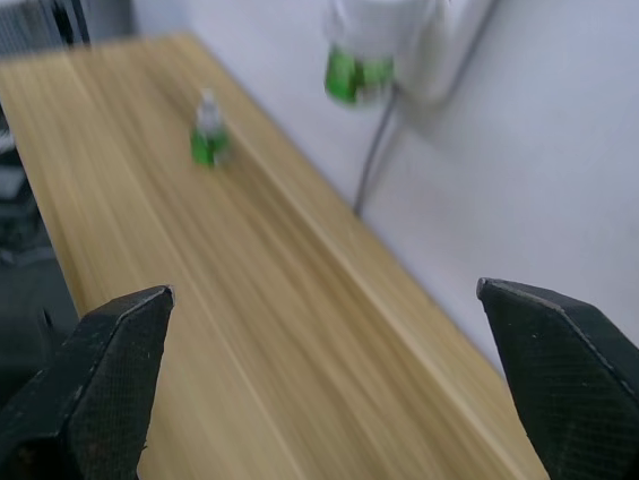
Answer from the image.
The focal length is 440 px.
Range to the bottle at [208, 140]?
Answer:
48.5 cm
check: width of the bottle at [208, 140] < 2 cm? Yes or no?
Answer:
no
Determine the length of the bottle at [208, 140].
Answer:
8.1 cm
